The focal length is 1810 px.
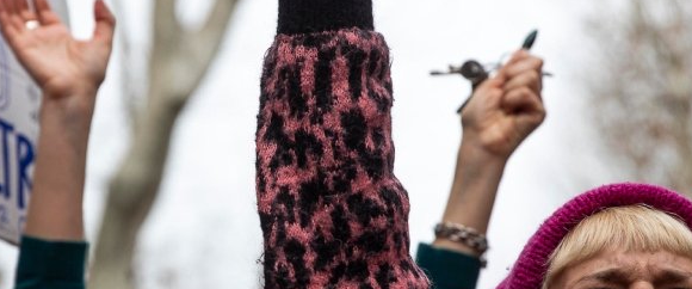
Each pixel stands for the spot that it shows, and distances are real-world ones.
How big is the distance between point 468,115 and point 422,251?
289mm

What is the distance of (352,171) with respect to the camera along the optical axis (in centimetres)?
239

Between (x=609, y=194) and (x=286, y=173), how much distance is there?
675 millimetres

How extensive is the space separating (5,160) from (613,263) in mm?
2136

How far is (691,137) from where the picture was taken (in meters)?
14.4

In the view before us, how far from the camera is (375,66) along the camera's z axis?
2.48m

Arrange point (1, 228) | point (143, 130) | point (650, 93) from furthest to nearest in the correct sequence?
point (650, 93) → point (143, 130) → point (1, 228)

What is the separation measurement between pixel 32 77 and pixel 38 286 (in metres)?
0.51

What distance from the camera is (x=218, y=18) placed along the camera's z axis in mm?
8141

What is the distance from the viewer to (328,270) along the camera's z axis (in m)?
2.35

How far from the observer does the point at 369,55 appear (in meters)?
2.47

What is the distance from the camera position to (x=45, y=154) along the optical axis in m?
3.87

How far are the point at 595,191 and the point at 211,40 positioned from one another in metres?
5.32

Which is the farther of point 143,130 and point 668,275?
point 143,130

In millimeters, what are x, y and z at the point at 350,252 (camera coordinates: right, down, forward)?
(5, 141, 2356)

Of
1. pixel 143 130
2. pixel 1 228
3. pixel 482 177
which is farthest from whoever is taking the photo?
pixel 143 130

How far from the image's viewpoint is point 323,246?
236 cm

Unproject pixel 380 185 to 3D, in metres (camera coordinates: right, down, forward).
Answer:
(0.04, 0.05, 2.40)

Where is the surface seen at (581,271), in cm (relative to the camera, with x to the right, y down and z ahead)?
(35, 19, 272)

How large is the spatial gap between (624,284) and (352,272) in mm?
537

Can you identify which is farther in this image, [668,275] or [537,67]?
[537,67]

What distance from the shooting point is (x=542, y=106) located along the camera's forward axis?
11.9ft

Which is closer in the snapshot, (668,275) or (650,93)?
(668,275)
